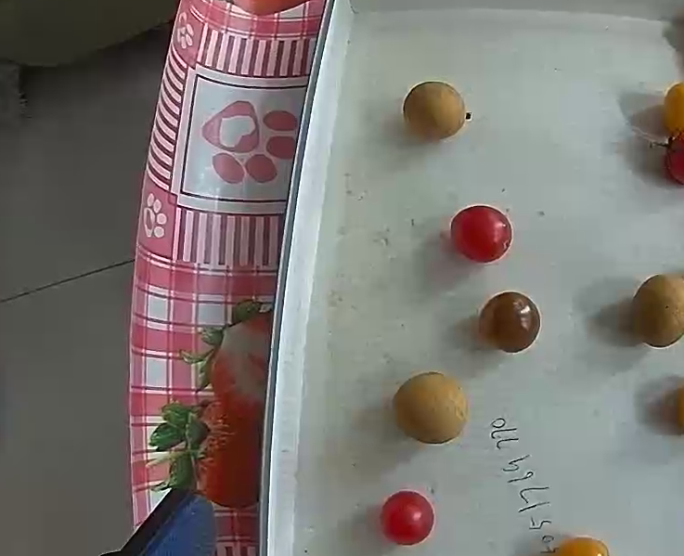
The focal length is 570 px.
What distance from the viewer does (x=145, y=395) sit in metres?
0.22

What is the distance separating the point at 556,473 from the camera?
0.667ft

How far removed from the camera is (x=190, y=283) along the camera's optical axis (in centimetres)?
24.7

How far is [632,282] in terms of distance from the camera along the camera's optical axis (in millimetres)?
212

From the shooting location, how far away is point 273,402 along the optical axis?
0.21m

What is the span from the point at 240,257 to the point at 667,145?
0.653 ft

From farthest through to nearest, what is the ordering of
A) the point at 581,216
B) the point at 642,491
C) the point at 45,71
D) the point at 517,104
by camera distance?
the point at 45,71 → the point at 517,104 → the point at 581,216 → the point at 642,491

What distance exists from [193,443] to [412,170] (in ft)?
0.50

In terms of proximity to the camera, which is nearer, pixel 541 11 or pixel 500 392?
pixel 500 392

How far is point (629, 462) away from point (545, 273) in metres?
0.09

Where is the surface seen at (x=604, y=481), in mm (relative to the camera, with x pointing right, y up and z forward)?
(101, -80, 197)

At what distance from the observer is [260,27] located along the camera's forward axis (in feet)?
0.94

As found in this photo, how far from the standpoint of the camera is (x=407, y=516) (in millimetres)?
199

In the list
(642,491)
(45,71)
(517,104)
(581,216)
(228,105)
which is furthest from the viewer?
(45,71)

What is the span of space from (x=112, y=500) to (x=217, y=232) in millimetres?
810

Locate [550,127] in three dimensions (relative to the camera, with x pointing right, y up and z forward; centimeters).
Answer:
(9.1, 6.9, 23.8)

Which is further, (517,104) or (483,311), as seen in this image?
(517,104)

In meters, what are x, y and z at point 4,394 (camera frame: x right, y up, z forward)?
(-0.693, -0.212, 0.997)

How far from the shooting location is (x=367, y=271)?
0.24m

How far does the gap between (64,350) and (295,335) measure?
0.89m

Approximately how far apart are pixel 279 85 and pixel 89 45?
2.851 feet

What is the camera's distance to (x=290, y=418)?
0.23 m
